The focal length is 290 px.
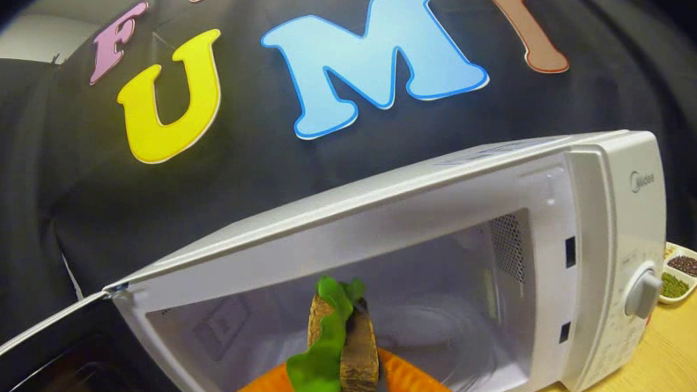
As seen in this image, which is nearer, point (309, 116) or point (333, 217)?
point (333, 217)

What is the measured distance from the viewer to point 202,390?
156mm

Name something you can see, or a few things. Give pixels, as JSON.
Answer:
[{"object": "small divided dish", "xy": [681, 273]}, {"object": "sandwich", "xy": [350, 368]}, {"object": "round dial", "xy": [642, 294]}, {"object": "microwave", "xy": [389, 262]}]

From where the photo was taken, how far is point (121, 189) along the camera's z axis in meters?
0.508

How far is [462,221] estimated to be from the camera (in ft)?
0.440

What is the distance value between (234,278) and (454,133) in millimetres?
409

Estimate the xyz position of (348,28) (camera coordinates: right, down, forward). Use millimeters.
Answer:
(2, -353, 442)

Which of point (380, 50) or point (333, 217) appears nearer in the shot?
point (333, 217)

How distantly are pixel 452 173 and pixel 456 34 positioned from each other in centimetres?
46.3

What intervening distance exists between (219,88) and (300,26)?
20.2cm

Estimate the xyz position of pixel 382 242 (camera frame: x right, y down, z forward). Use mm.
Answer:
(17, 26, 137)

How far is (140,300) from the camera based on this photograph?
143 millimetres

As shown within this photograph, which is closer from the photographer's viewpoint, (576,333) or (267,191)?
(576,333)

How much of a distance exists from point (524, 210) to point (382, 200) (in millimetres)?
81

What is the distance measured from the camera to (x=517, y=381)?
0.153m

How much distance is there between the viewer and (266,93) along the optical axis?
464 millimetres

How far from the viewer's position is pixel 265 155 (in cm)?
47.1

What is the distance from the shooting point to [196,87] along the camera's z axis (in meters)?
0.479
